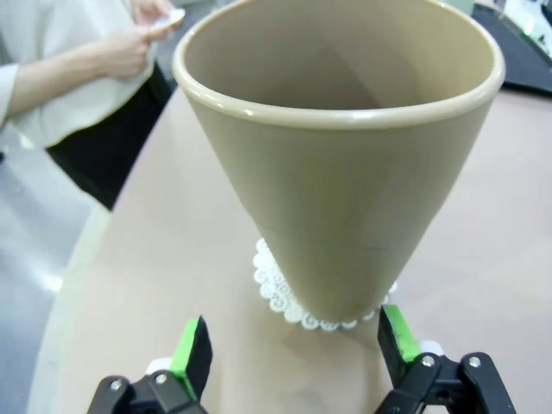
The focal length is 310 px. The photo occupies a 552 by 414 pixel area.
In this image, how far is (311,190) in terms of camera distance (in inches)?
2.61

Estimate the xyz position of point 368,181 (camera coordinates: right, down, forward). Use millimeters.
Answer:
(19, -6, 61)

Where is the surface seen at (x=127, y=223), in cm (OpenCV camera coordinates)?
(-12.6, 1.0, 24.9)

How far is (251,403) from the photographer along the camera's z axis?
15.9 cm

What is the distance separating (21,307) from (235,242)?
5.567ft

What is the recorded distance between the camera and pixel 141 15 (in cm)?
47.2

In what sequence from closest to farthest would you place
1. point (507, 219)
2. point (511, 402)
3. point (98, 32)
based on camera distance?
point (511, 402), point (507, 219), point (98, 32)

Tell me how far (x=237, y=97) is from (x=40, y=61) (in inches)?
17.73

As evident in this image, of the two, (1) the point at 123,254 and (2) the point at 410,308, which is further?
(1) the point at 123,254

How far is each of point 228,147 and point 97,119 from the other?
1.656 ft

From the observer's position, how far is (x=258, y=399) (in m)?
0.160

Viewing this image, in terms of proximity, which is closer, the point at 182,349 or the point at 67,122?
the point at 182,349

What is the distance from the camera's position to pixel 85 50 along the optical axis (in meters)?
0.365

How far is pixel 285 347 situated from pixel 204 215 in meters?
0.119

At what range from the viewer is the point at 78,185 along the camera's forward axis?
565 millimetres

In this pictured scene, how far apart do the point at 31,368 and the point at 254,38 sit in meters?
1.651

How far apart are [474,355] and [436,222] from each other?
0.139 meters

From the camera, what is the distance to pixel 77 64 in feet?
1.188

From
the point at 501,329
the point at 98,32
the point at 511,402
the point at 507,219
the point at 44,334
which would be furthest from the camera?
the point at 44,334

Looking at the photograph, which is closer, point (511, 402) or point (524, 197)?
point (511, 402)

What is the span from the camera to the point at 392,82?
0.105 m

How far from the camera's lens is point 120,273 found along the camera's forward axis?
0.222 metres

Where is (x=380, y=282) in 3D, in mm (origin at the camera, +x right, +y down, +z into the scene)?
(43, 29, 122)
